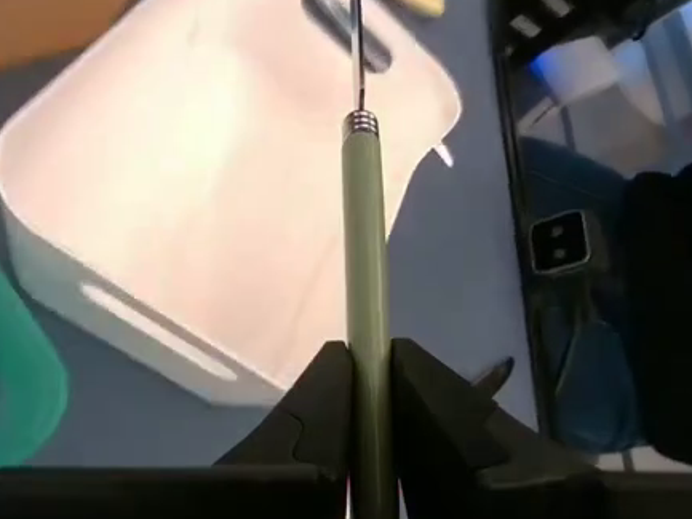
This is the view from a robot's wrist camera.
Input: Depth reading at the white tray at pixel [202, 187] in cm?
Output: ~25.7 cm
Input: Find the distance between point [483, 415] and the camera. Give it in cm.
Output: ~7.3 cm
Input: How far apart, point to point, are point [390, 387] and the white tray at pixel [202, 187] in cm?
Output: ~19.3 cm
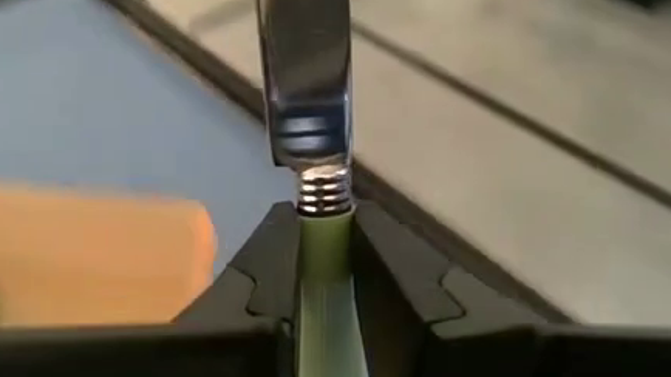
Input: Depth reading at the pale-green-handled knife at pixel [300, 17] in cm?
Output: ~9.7 cm
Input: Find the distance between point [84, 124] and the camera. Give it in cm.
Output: ~38.6 cm
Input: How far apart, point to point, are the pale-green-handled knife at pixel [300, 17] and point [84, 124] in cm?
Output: ~35.2 cm
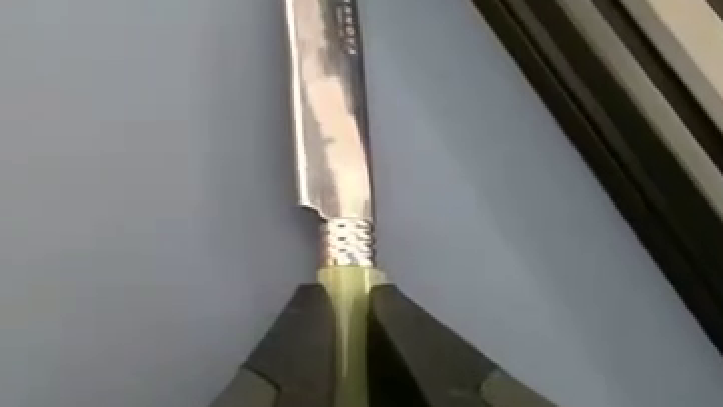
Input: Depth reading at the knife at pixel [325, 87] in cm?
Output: ~11.7 cm
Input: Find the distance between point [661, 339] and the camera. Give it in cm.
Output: ~12.7 cm
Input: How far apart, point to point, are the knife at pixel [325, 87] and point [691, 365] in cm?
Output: ~8.4 cm
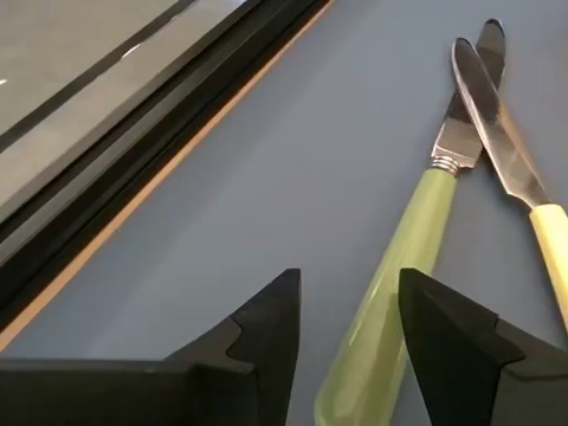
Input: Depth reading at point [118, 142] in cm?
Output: ~14.7 cm
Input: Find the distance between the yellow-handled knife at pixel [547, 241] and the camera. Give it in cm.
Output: ~12.0 cm
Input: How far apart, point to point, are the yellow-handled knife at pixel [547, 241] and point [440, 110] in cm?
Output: ~7.7 cm
